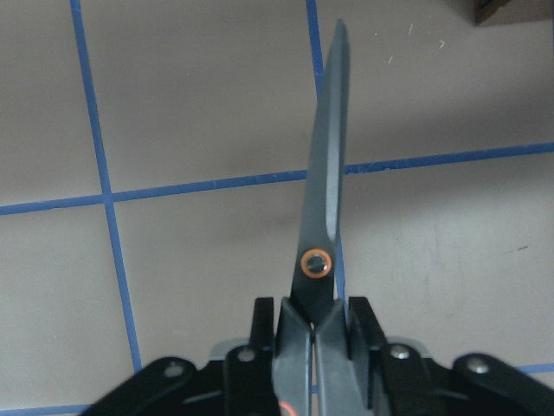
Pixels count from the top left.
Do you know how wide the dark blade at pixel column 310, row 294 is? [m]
The dark blade at pixel column 310, row 294: about 0.012 metres.
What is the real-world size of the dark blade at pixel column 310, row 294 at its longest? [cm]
Probably 9.6 centimetres.
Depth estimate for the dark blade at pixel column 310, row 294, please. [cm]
Roughly 13.8 centimetres.
